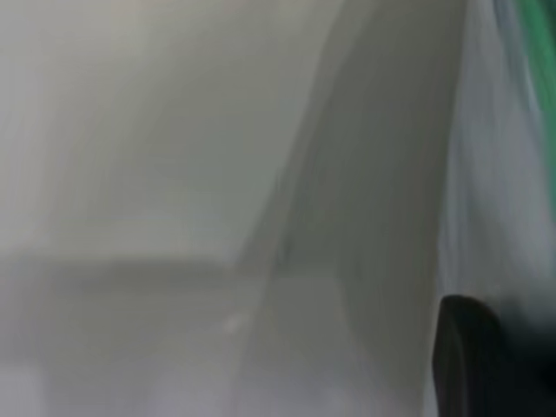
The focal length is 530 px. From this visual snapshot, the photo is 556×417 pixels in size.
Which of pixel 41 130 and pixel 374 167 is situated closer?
pixel 41 130

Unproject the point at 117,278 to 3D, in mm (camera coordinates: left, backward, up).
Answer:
(59, -191, -23)

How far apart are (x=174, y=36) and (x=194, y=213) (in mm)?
70

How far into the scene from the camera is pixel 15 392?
0.176 metres

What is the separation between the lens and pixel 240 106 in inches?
8.44

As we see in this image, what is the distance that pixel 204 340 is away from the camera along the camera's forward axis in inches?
7.81

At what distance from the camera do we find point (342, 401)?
0.213 m

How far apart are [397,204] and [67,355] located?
142 mm

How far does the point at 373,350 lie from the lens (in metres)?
0.220

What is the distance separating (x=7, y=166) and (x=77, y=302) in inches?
2.05

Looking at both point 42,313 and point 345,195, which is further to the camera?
point 345,195

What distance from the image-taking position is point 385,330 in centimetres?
22.2

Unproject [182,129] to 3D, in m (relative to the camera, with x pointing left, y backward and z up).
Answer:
(0.039, -0.206, 0.033)

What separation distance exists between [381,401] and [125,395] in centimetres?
10.1

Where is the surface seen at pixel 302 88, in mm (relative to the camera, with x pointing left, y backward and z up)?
(-8, -223, 53)

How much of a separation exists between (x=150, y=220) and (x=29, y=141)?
49mm

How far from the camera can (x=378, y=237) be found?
0.742 ft

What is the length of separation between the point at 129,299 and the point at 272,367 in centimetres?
6.0

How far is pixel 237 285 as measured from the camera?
0.205 meters

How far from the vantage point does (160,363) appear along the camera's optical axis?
192 mm
